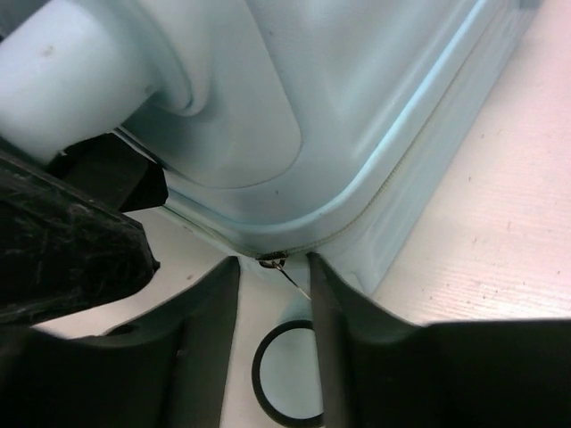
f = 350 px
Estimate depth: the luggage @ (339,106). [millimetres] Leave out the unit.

109

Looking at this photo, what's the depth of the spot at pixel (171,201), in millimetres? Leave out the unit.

160

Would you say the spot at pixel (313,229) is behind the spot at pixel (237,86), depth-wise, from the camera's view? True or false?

True

